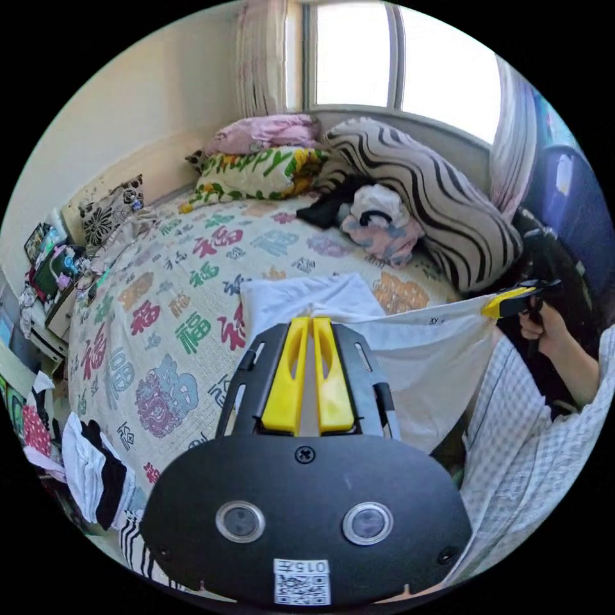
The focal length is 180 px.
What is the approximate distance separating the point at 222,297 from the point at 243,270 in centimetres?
12.7

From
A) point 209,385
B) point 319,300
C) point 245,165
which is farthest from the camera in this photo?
point 245,165

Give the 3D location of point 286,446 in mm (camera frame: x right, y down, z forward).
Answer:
(-8, 42, 48)

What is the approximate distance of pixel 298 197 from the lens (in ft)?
3.28

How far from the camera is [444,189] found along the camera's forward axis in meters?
0.45

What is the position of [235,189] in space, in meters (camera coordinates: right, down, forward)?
(-0.518, -0.854, 0.997)

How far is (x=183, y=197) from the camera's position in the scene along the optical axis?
3.902 ft

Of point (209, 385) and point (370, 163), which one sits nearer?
point (209, 385)

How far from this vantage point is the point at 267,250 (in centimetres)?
65.5

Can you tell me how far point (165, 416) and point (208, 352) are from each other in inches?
8.31

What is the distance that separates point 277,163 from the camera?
0.85 metres

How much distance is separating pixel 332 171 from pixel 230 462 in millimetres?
1318

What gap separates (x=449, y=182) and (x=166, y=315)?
1.11 m

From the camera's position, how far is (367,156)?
62.4cm

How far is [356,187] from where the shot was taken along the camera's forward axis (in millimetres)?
702

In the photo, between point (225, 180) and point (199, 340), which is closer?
point (199, 340)

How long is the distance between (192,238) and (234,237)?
0.27 m

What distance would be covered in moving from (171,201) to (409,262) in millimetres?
1989

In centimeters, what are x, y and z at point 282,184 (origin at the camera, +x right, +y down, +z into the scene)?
(-16.7, -75.6, 88.3)

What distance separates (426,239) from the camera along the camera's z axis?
1.962 ft

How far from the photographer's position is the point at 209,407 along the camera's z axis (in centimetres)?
34.4

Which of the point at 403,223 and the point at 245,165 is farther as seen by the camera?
the point at 245,165

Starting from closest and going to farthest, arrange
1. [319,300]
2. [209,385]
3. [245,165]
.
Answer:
1. [209,385]
2. [319,300]
3. [245,165]
